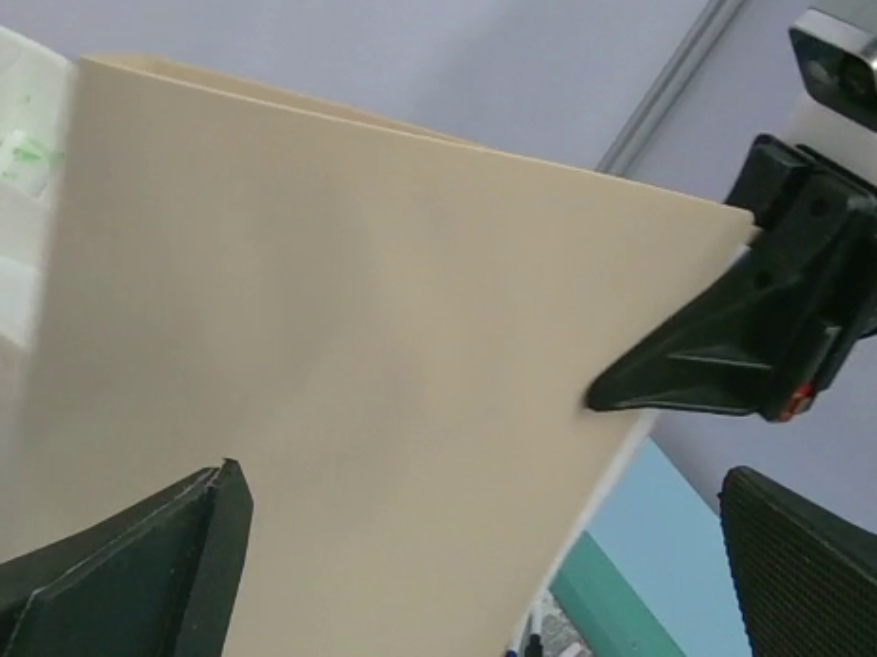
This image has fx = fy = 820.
(1) Give me the side offset to the beige book at (x=351, y=292), measured from the fingertips.
(A) 1.4 inches left
(B) 1.4 inches right
Solution: A
